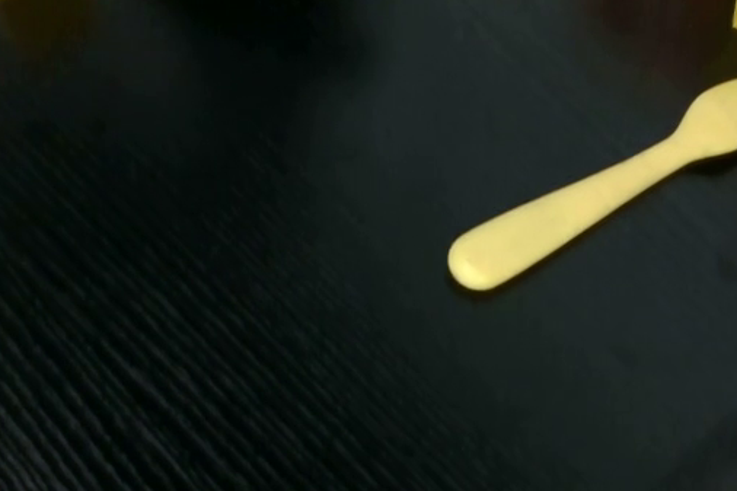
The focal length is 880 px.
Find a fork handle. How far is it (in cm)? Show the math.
Position in the image: (513, 241)
Edge pixels: (559, 190), (580, 233)
Apparent size = √((580 − 559)² + (233 − 190)²) = 48 px
Real size ≈ 1.9 cm
Distance = focal length × real size / apparent size = 880 × 1.9 / 48 = 34.8 cm
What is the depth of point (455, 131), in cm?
34.5
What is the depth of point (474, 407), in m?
0.31
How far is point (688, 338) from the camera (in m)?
0.33
